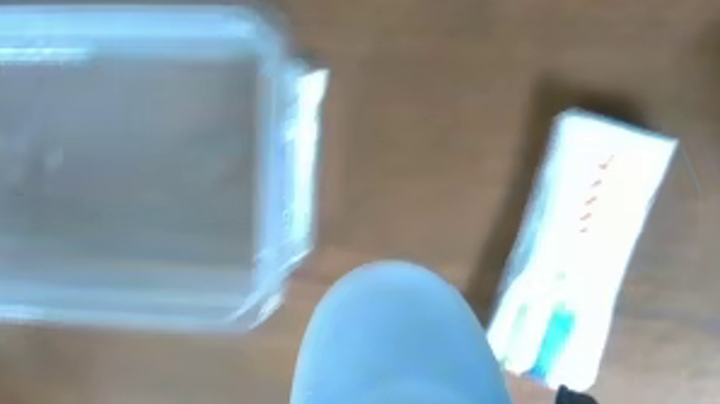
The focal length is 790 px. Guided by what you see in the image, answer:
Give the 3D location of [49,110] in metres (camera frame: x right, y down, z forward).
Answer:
(-0.174, -0.052, 0.439)

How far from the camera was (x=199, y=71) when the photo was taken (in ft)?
1.38

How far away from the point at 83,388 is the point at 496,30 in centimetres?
30.0

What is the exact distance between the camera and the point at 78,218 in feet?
1.45

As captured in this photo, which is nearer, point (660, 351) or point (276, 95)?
point (276, 95)

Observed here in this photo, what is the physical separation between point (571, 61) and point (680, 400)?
17.4 centimetres

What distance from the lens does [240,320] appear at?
0.43 m

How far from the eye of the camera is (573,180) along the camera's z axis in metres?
0.36

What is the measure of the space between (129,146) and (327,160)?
0.11 metres

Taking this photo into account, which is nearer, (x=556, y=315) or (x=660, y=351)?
(x=556, y=315)

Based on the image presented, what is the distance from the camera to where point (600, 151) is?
13.97 inches

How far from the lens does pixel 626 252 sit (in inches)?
14.11

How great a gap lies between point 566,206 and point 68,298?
27.8cm

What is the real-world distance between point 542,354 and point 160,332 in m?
0.21

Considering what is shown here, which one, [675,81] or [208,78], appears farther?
[208,78]

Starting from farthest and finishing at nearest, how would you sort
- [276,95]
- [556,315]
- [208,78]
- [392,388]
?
[208,78], [556,315], [276,95], [392,388]

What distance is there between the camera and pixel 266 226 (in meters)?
0.32

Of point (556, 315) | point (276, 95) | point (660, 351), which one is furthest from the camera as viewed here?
point (660, 351)

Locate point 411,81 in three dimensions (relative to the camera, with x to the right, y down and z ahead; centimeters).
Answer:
(2.7, -6.2, 40.0)

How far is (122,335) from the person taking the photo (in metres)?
0.44

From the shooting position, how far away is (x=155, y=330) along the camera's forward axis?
17.20 inches

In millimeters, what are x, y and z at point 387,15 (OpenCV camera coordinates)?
(14, -96, 400)

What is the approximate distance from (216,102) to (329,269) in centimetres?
10.8
